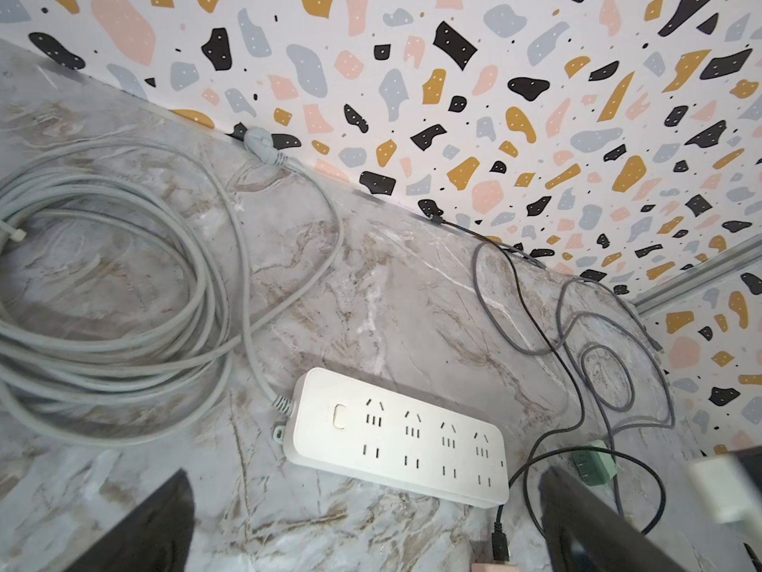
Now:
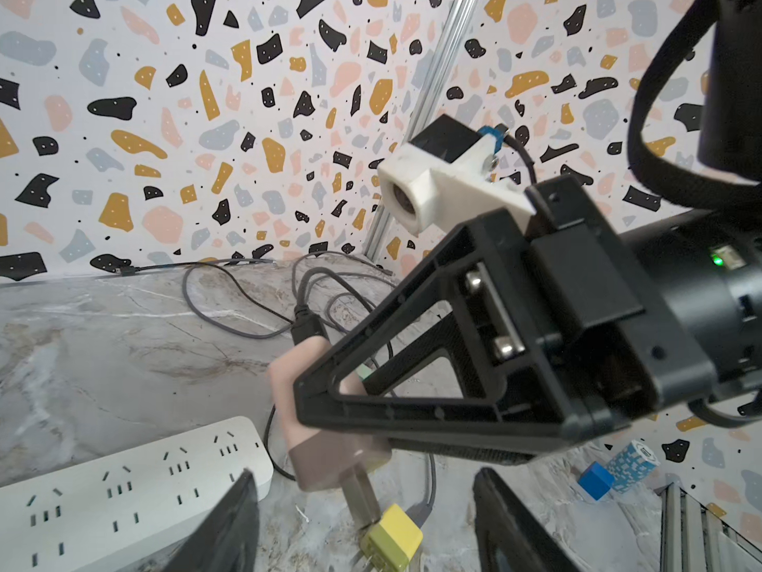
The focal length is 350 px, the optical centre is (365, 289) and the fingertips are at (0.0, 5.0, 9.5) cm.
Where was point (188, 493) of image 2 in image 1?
[449, 469]
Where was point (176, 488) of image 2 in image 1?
[443, 459]
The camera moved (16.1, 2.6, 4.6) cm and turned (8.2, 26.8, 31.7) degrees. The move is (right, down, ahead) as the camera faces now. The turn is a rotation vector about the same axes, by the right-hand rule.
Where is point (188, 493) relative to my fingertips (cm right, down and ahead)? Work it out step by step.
Match in image 1: (449, 469)
Lens distortion: small
With the camera's turn undone = (449, 469) rotated by (-8.2, -26.8, -31.7) degrees = (389, 491)
Parallax in x = 389 - 188 = 201 px
Pixels from centre = 389 - 365 = 24 px
Depth = (focal length * move right - pixels from centre * move ahead) / parallax = (350 * 16.1 - 24 * 4.6) / 201 = (5635 - 110.4) / 201 = 5524.6 / 201 = 27.5 cm
Right of the camera ~ -13.9 cm
Down from the camera ~ 14.9 cm
Offset = (right, down, depth) - fingertips = (-13.9, 14.9, 27.5) - (0.0, 5.0, 9.5) = (-13.9, 9.9, 18.0) cm
Between the fingers? no
